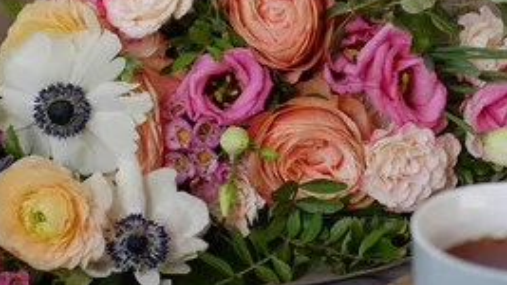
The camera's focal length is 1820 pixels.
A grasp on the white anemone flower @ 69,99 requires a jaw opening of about 78 millimetres.
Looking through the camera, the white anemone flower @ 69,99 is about 856 millimetres away.
